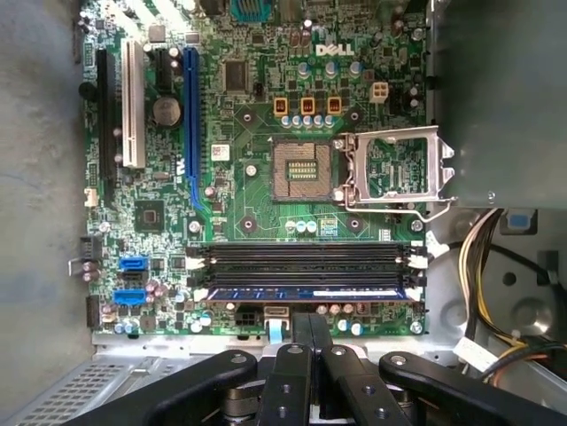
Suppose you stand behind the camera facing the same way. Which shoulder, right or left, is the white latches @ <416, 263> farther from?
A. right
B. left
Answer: B. left
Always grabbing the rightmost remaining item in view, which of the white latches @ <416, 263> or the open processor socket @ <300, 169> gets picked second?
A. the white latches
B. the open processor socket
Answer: B. the open processor socket
